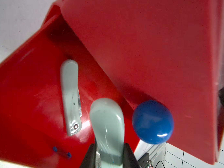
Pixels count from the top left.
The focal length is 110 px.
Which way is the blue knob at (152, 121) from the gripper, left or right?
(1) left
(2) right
2
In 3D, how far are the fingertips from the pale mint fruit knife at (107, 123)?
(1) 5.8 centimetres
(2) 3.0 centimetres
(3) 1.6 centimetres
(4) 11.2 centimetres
2
